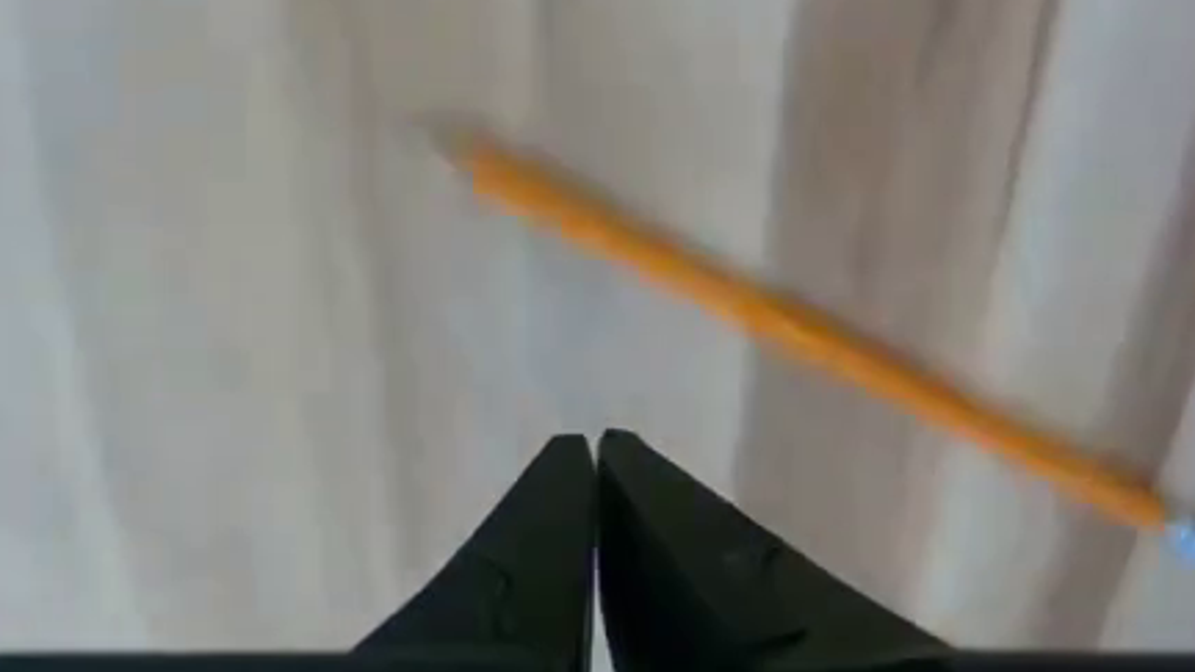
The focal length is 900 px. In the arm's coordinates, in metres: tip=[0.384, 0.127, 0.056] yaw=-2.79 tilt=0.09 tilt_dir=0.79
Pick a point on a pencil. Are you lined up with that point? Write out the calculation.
Pencil: at (822, 344)
Where the gripper would land: (605, 298)
Gap right in the picture ≈ 0.041 m
Gap up in the picture ≈ -0.008 m
Picture right, in the arm's axes = (cos(yaw), sin(yaw)) = (cos(-2.79), sin(-2.79)) = (-0.939, -0.344)
Picture up, in the arm's axes = (-sin(yaw), cos(yaw)) = (0.344, -0.939)
Move = gap right × picture right + gap up × picture up = 0.041 × (-0.939, -0.344) + (-0.008) × (0.344, -0.939) = (-0.041, -0.007) m
Target = tip + move = (0.384, 0.127) + (-0.041, -0.007) = (0.343, 0.120) m
Length of the move = √((-0.041)² + (-0.007)²) = 0.042 m
Lined up (within 0.02 m)? 0.042 ≥ 0.02, so no
